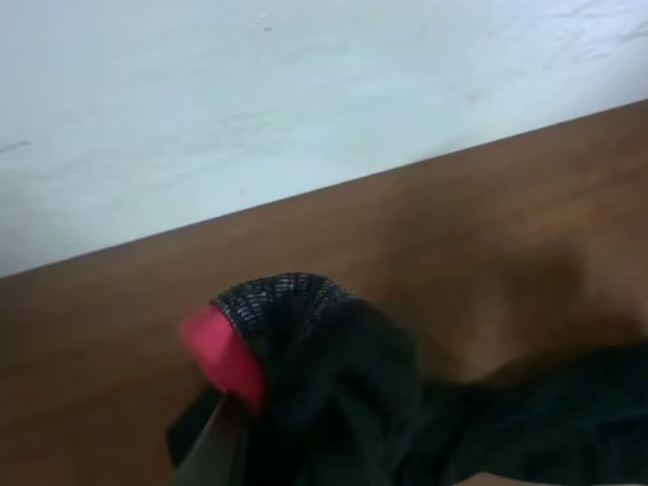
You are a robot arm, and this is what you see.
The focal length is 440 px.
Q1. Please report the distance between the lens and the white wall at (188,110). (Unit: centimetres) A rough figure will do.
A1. 35 cm

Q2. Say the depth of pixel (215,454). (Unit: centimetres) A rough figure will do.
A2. 6 cm

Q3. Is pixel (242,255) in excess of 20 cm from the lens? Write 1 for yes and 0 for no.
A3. 1

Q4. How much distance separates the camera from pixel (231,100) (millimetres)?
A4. 364 mm

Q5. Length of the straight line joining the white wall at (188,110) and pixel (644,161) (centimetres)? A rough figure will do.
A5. 60 cm

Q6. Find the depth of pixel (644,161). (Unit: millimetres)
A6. 616 mm

